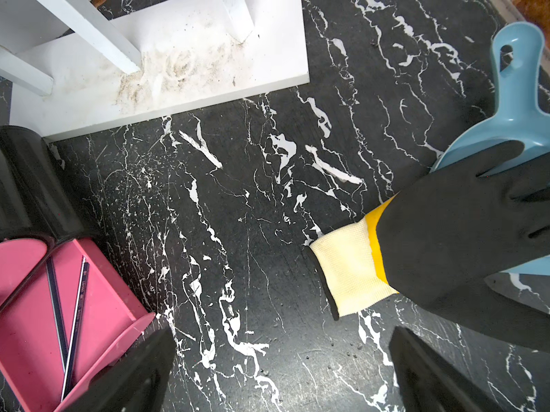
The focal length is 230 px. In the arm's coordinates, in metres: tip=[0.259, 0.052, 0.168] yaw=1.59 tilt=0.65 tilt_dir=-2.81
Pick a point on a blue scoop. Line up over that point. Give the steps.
Blue scoop: at (546, 133)
Going straight down, the gripper lands at: (318, 282)
Gap right in the image ≈ 0.201 m
Gap up in the image ≈ 0.128 m
Image right, in the arm's axes = (cos(yaw), sin(yaw)) = (cos(1.59), sin(1.59)) = (-0.019, 1.000)
Image up, in the arm's axes = (-sin(yaw), cos(yaw)) = (-1.000, -0.019)
Move = gap right * image right + gap up * image up = 0.201 * (-0.019, 1.000) + 0.128 * (-1.000, -0.019) = (-0.132, 0.199) m
Target = tip + move = (0.259, 0.052) + (-0.132, 0.199) = (0.127, 0.251) m
Length of the move = sqrt((-0.132)^2 + 0.199^2) = 0.239 m
Already lined up (within 0.02 m)? 0.239 >= 0.02, so no
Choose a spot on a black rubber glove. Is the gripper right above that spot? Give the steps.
Black rubber glove: at (468, 224)
Going straight down, the gripper lands at: (318, 282)
Gap right in the image ≈ 0.132 m
Gap up in the image ≈ 0.054 m
Image right, in the arm's axes = (cos(yaw), sin(yaw)) = (cos(1.59), sin(1.59)) = (-0.019, 1.000)
Image up, in the arm's axes = (-sin(yaw), cos(yaw)) = (-1.000, -0.019)
Move = gap right * image right + gap up * image up = 0.132 * (-0.019, 1.000) + 0.054 * (-1.000, -0.019) = (-0.057, 0.131) m
Target = tip + move = (0.259, 0.052) + (-0.057, 0.131) = (0.202, 0.183) m
Length of the move = sqrt((-0.057)^2 + 0.131^2) = 0.143 m
Lined up (within 0.02 m)? 0.143 >= 0.02, so no
